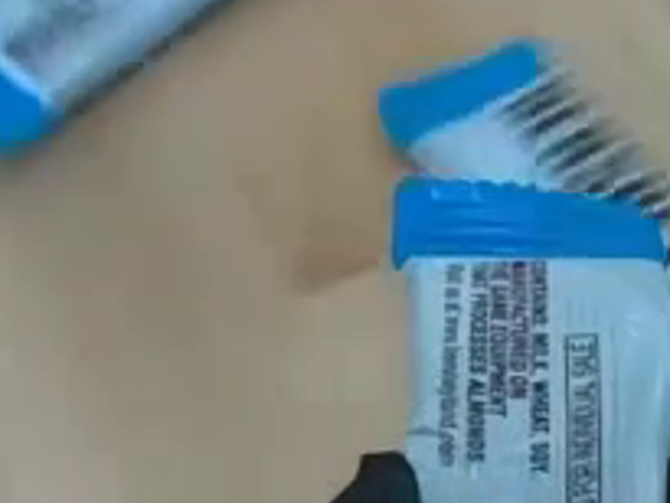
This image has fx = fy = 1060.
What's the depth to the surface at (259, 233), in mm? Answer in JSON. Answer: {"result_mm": 171}
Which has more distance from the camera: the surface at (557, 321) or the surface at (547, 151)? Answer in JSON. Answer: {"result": "surface at (547, 151)"}
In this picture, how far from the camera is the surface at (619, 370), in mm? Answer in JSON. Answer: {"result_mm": 98}
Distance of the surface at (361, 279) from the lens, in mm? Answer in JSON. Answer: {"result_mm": 166}
